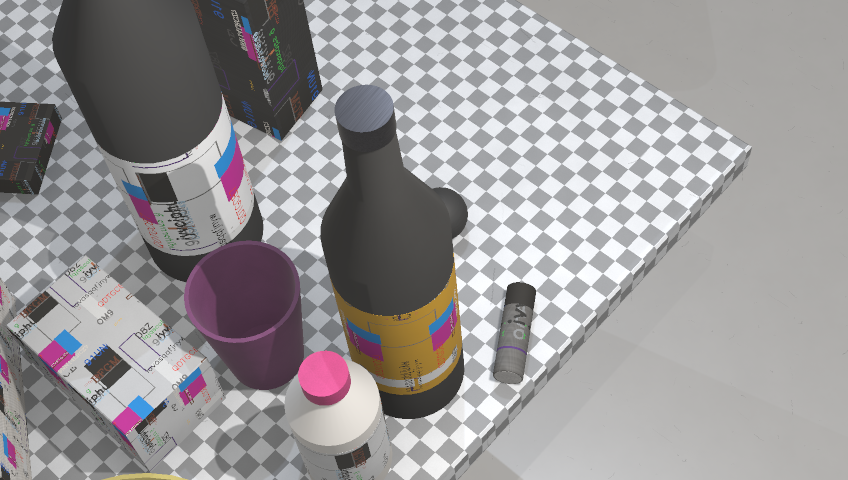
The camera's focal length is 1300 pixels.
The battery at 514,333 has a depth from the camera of 89.8 centimetres.
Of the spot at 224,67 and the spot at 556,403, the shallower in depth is the spot at 224,67.
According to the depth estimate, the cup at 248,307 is 91.5 centimetres from the camera.
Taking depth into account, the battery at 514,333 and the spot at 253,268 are 18.4 centimetres apart.
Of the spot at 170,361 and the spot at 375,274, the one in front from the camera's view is the spot at 375,274.
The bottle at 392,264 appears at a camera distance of 72.6 centimetres.
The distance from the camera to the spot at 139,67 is 75.9 centimetres.
